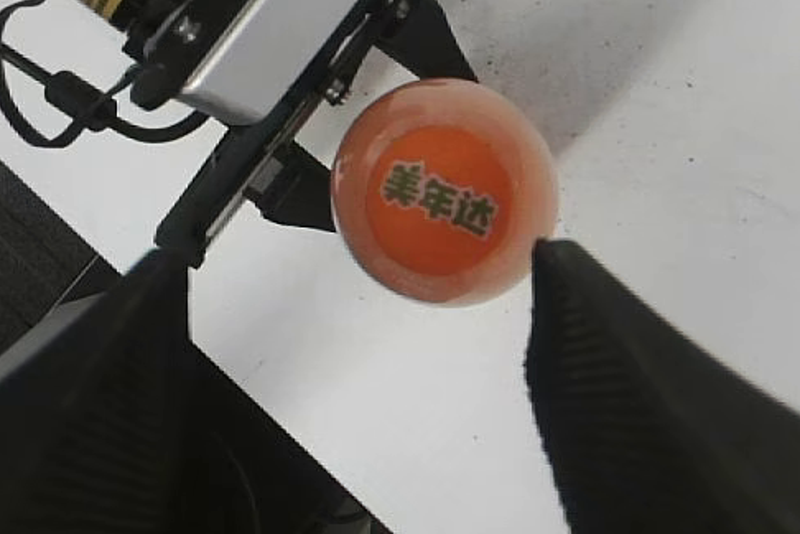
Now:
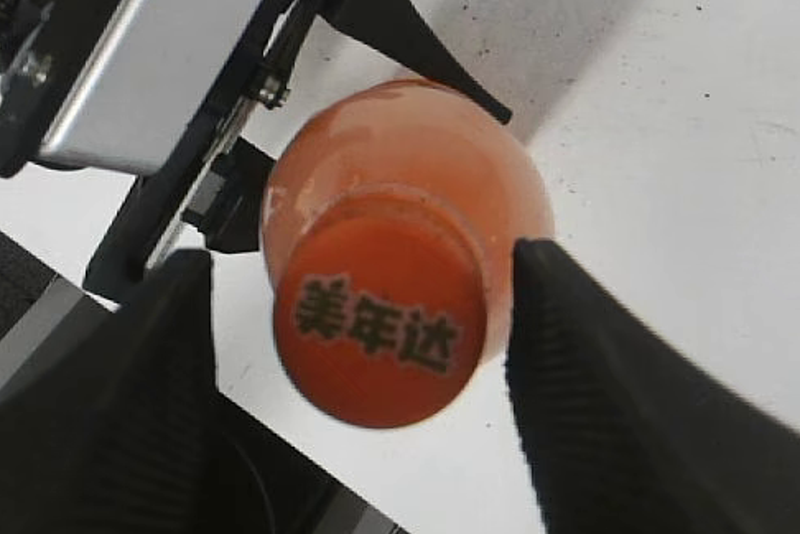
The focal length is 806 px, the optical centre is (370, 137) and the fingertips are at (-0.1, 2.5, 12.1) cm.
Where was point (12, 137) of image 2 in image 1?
[160, 79]
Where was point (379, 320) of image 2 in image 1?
[441, 195]
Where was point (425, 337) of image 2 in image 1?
[472, 209]
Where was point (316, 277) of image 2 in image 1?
[401, 163]
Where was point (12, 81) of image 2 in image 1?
[160, 41]
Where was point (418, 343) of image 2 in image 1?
[466, 214]
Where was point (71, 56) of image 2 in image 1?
[215, 24]
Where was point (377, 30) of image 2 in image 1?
[424, 58]
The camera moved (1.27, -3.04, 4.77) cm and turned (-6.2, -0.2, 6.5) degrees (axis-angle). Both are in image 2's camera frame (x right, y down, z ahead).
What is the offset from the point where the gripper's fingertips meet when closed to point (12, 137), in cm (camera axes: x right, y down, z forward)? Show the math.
Same point in image 1: (160, 79)
Lens distortion: small
Without the rotation = (160, 79) rotated by (6.2, 0.2, -6.5) degrees = (150, 15)
Shift in x = 150 - 12 = 138 px
Pixels from centre = 150 - 370 = -220 px
Depth = (focal length * move right - pixels from centre * move ahead) / shift = (806 * 1.27 - (-220) * 4.77) / 138 = (1023.62 - (-1049.4)) / 138 = 2073.02 / 138 = 15.0 cm
Right of the camera = (x - centre x) * depth / focal length = (12 - 370) * 15.0 / 806 = -6.7 cm
Down from the camera = (y - centre y) * depth / focal length = (137 - 137) * 15.0 / 806 = 0.0 cm
Offset = (right, down, depth) - fingertips = (-6.7, 0.0, 15.0) - (-0.1, 2.5, 12.1) = (-6.6, -2.5, 2.9) cm
Between the fingers? no
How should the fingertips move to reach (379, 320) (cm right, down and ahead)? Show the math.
Same point in image 1: (441, 195)
Lens distortion: small
Without the rotation = (441, 195) rotated by (6.2, 0.2, -6.5) degrees = (445, 99)
Shift in y = 99 - 320 = -221 px
Pixels from centre = 99 - 137 = -38 px
Depth = (focal length * move down - pixels from centre * move ahead) / shift = (806 * (-3.04) - (-38) * 4.77) / (-221) = (-2450.24 - (-181.26)) / (-221) = -2268.98 / (-221) = 10.3 cm
Right of the camera = (x - centre x) * depth / focal length = (379 - 370) * 10.3 / 806 = 0.1 cm
Down from the camera = (y - centre y) * depth / focal length = (320 - 137) * 10.3 / 806 = 2.3 cm
Offset = (right, down, depth) - fingertips = (0.1, 2.3, 10.3) - (-0.1, 2.5, 12.1) = (0.2, -0.2, -1.8) cm
Between the fingers? yes
